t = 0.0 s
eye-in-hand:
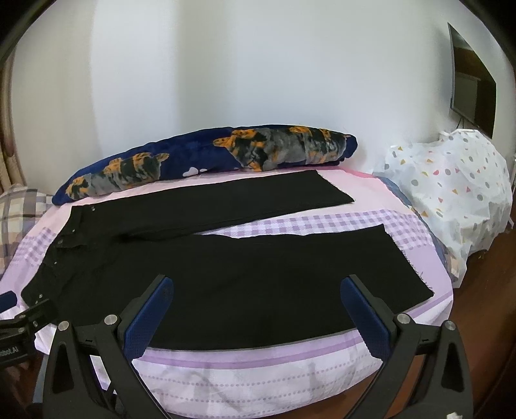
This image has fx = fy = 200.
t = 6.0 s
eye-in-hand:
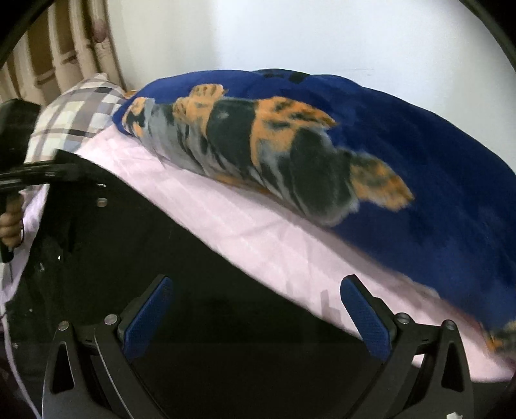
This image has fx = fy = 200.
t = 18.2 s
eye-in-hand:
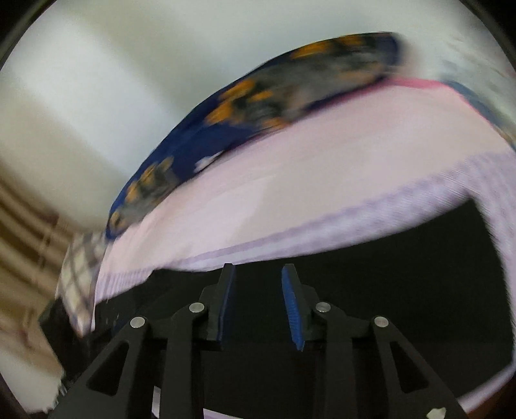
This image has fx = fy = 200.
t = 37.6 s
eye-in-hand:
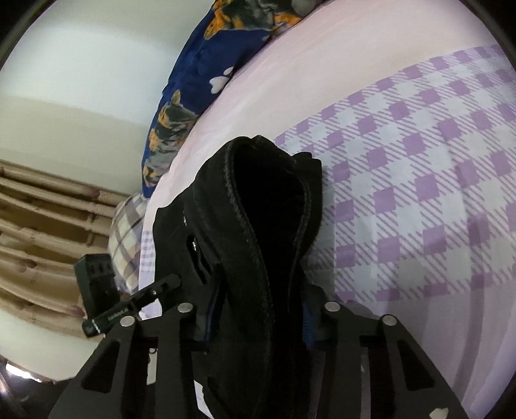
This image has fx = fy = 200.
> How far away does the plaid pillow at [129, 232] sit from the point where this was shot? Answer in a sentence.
In this image, the depth of the plaid pillow at [129, 232] is roughly 0.767 meters.
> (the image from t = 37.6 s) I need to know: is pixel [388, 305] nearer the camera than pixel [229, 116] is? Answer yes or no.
Yes
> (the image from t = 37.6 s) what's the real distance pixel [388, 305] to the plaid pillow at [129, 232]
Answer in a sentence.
Measured in 3D, the distance from pixel [388, 305] to the plaid pillow at [129, 232] is 0.946 meters.
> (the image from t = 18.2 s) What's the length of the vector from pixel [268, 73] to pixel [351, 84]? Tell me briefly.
Pixel [268, 73] and pixel [351, 84] sit about 0.171 meters from each other.
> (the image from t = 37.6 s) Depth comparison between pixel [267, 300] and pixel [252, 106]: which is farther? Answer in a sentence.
Between pixel [252, 106] and pixel [267, 300], the one that lies farther from the camera is pixel [252, 106].
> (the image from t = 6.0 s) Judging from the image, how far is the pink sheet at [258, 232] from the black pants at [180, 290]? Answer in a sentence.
The pink sheet at [258, 232] and the black pants at [180, 290] sit about 0.081 meters from each other.
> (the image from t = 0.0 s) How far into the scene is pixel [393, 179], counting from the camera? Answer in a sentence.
From where the picture was taken, pixel [393, 179] is about 0.655 meters away.
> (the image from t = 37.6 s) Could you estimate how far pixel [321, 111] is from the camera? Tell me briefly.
The picture puts pixel [321, 111] at a depth of 0.135 meters.
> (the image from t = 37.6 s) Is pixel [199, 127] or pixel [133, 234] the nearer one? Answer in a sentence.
Comparing pixel [199, 127] with pixel [133, 234], the nearer to the camera is pixel [199, 127].
